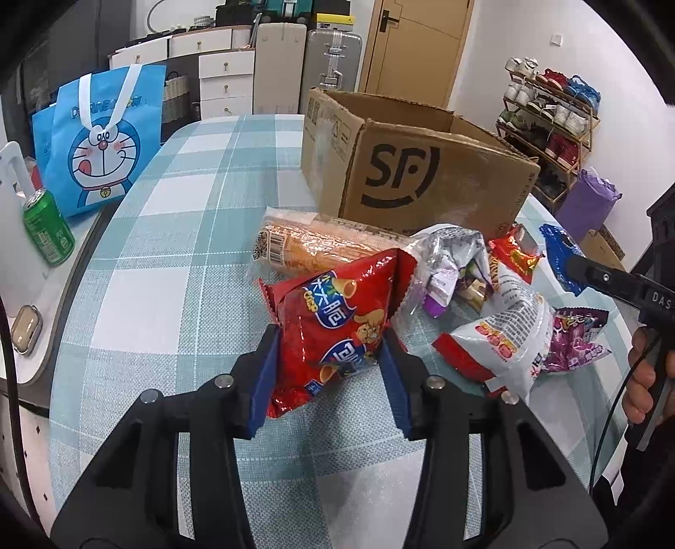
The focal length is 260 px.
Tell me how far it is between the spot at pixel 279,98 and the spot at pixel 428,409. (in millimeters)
1799 mm

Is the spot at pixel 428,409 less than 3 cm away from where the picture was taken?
Nope

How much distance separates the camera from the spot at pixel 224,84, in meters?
1.250 m

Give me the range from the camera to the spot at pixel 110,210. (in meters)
0.358 m

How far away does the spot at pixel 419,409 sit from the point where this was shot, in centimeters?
6.6 cm

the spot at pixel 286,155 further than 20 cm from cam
Yep

